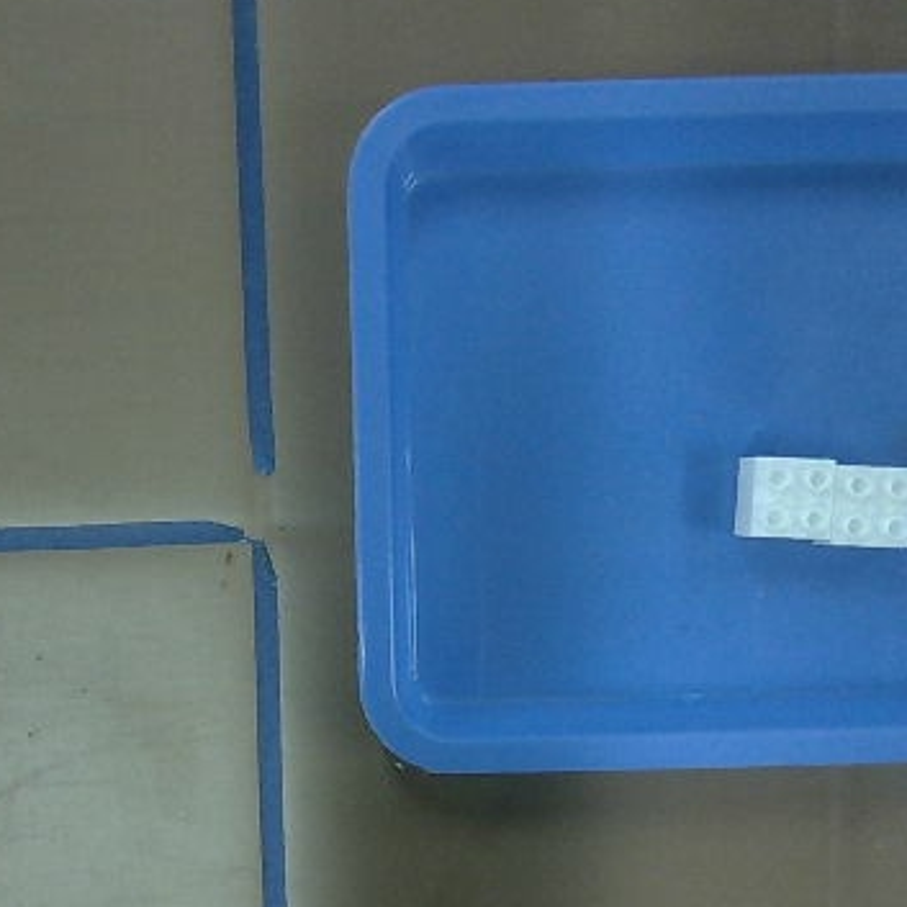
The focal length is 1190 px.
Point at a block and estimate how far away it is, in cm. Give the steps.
Position in the image: (784, 494)
Opposite edges: (739, 494), (831, 501)
Size in pixels = √((831 - 739)² + (501 - 494)²) = 92 px
Physical size ≈ 3.6 cm
Depth = focal length × physical size / size in pixels = 1190 × 3.6 / 92 = 46.6 cm
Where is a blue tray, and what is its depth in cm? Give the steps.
Position in the image: (630, 289)
Opposite edges: (732, 81), (747, 765)
Size in pixels = √((747 - 732)² + (765 - 81)²) = 684 px
Physical size ≈ 26.5 cm
Depth = focal length × physical size / size in pixels = 1190 × 26.5 / 684 = 46.1 cm
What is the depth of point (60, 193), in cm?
49.4
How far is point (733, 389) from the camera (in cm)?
49.4
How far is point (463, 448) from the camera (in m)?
0.497
